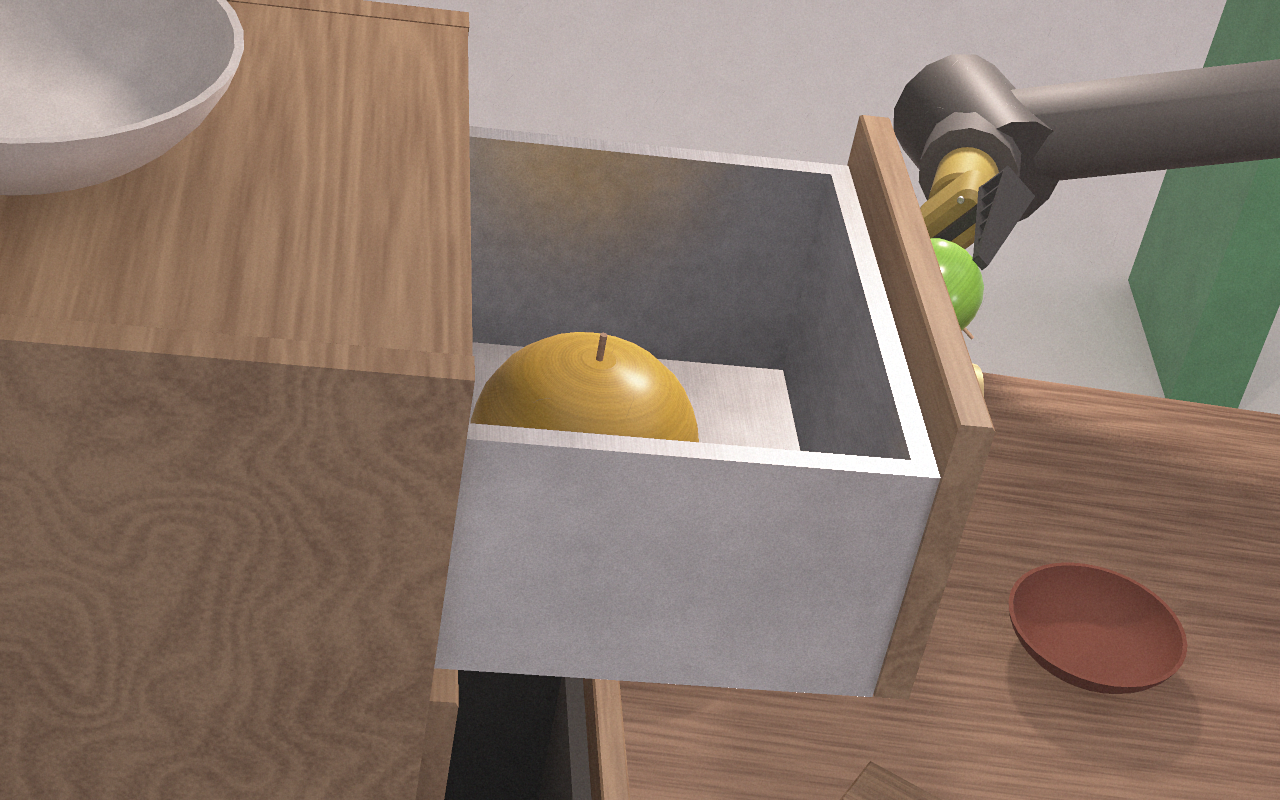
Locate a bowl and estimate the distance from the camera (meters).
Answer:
(1096,628), 1.410 meters

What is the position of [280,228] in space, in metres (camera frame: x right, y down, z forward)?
(-0.111, -0.053, 0.654)

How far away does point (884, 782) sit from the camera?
121.7cm

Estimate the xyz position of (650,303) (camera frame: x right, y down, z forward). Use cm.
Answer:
(0.4, -3.8, 84.2)

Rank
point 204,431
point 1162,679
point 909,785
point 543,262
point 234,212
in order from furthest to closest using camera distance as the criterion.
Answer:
point 1162,679 → point 909,785 → point 543,262 → point 234,212 → point 204,431

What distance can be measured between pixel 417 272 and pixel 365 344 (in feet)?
0.141

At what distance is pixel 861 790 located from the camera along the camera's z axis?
1.209 m

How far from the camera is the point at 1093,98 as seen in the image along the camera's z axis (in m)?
1.505

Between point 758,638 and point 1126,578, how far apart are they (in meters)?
0.773

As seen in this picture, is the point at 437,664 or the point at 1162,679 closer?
the point at 437,664

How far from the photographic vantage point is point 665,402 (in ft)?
2.361

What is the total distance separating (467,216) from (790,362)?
21.6 cm

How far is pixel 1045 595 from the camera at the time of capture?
1.415 metres

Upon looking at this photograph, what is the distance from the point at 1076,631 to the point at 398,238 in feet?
2.799

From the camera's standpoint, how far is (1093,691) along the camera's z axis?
4.417 feet

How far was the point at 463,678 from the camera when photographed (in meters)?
0.958

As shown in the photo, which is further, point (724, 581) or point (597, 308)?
point (597, 308)

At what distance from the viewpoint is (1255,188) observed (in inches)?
105.20
